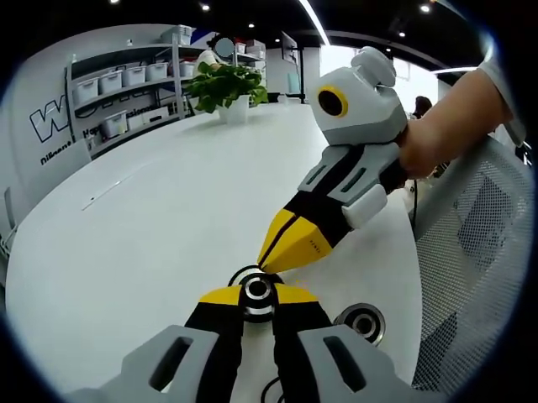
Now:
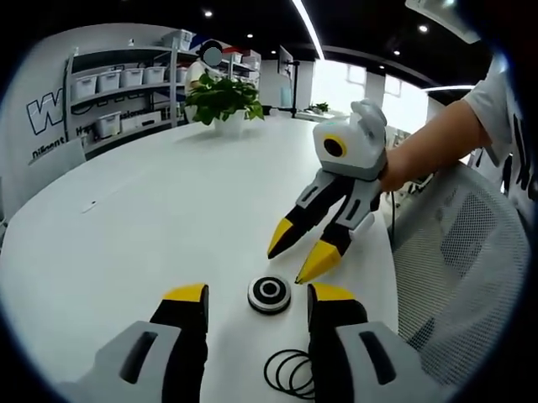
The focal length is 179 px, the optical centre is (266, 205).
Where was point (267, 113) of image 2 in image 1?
[275, 101]
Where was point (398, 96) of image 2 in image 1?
[408, 79]
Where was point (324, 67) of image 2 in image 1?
[330, 53]
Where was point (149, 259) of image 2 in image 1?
[136, 253]
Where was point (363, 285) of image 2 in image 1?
[379, 282]
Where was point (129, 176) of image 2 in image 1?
[130, 170]
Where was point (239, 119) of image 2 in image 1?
[244, 105]
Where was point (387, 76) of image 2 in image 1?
[395, 59]
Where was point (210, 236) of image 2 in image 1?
[201, 226]
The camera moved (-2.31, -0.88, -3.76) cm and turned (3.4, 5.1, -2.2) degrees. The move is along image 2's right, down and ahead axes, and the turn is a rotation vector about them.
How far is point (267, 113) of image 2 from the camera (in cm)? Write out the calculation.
In image 1: (275, 101)
Lens distortion: too large to triangulate
Estimated depth ≈ 180.0 cm
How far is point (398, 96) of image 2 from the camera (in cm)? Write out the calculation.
In image 1: (408, 79)
Lens distortion: too large to triangulate
Estimated depth ≈ 337.9 cm
